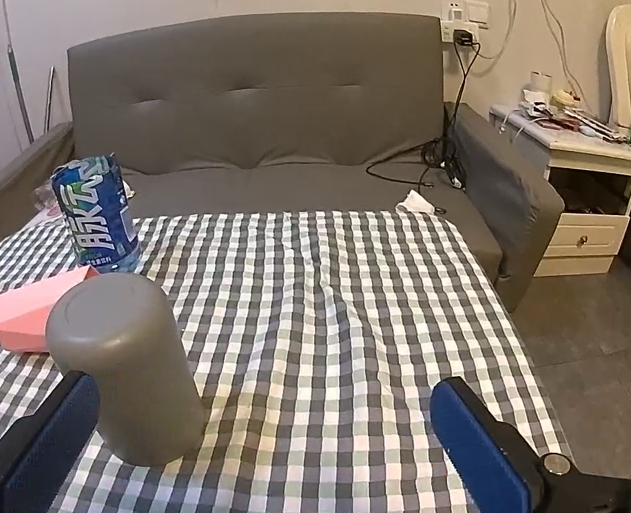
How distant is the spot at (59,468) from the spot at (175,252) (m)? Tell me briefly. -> Approximately 0.335m.
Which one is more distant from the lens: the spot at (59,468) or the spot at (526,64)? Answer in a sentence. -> It's the spot at (526,64).
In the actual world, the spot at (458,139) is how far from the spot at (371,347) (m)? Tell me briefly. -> Roughly 0.924m.
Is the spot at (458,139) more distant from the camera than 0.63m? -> yep
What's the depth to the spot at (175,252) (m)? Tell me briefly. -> Roughly 0.387m.
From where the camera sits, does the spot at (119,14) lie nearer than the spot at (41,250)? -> nope
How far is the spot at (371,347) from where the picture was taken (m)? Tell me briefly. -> 0.281m, roughly.
